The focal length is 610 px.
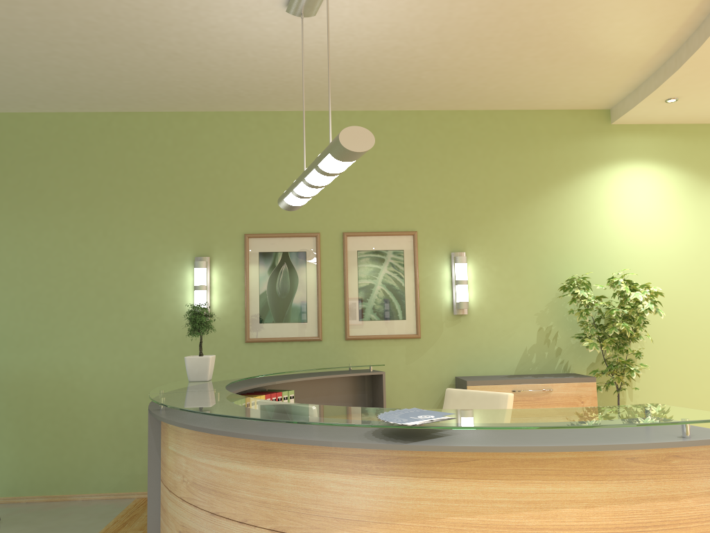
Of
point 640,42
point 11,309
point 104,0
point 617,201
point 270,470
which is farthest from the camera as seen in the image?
point 617,201

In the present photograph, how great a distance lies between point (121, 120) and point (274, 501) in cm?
456

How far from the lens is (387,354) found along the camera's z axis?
5.65 metres

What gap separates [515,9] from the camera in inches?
159

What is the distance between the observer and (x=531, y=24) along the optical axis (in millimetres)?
4253

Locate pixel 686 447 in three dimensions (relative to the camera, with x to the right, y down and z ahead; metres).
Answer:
(1.06, 0.58, 1.97)

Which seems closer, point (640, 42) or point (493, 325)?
point (640, 42)

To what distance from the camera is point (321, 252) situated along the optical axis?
571 centimetres

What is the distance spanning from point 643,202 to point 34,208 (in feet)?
18.7

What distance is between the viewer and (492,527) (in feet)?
6.35

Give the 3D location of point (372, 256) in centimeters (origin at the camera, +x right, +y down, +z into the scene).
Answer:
(16, -9, 573)

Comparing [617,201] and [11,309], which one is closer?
[11,309]

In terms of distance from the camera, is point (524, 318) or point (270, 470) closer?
point (270, 470)

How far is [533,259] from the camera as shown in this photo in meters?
5.81

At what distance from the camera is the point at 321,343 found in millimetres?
5631

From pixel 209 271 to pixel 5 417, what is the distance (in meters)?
2.18

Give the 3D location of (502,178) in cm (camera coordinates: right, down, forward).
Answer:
(141, -84, 587)

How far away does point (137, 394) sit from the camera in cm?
550

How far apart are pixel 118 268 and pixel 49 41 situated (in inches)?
80.5

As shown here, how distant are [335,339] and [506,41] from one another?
2.88 metres

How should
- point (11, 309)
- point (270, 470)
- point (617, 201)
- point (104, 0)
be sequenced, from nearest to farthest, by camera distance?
point (270, 470)
point (104, 0)
point (11, 309)
point (617, 201)

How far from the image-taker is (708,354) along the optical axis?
19.1 ft

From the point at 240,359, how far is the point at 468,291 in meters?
2.19
